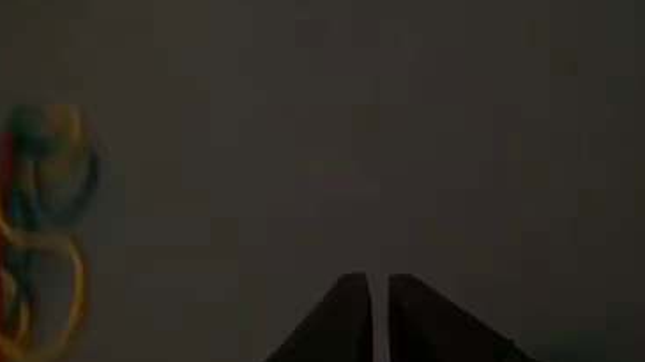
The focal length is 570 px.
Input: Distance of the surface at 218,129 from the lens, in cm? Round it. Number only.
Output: 21
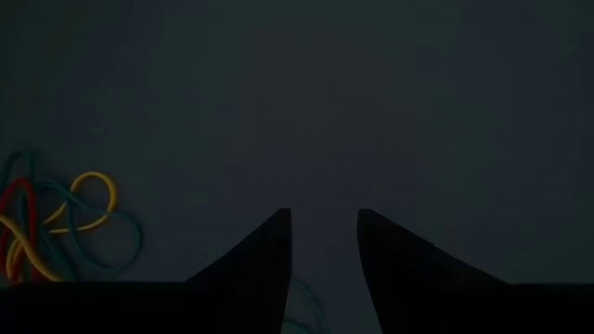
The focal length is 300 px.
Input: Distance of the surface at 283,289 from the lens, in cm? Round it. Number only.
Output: 9
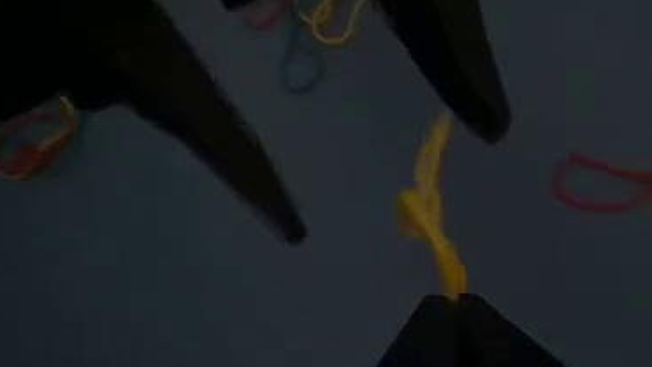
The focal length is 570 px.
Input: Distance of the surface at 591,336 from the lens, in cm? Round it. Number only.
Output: 32
